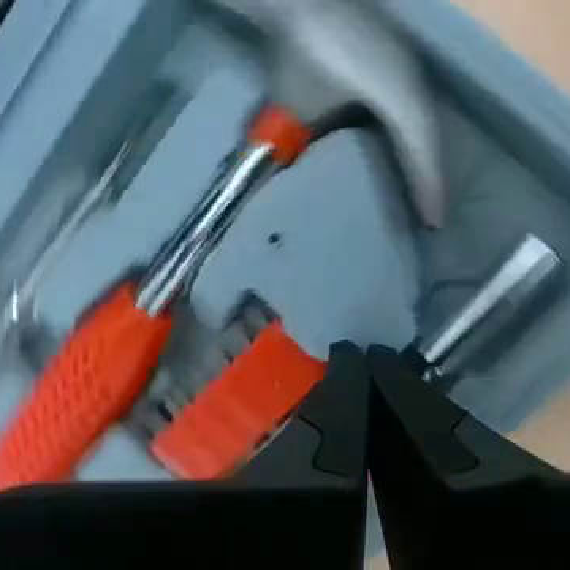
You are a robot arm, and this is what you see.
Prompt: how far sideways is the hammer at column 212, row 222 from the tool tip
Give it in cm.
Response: 3.6 centimeters to the left.

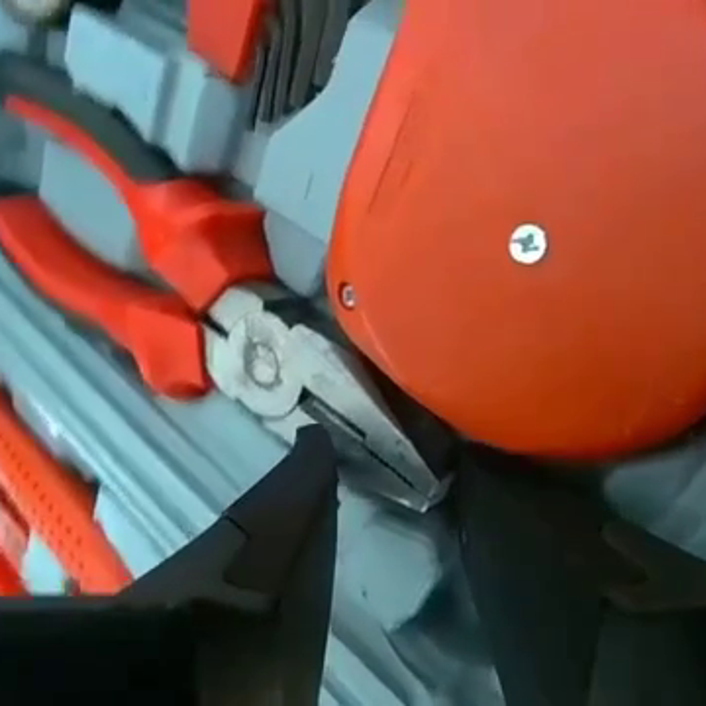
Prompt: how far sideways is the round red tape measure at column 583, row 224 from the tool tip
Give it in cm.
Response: 1.6 centimeters to the right.

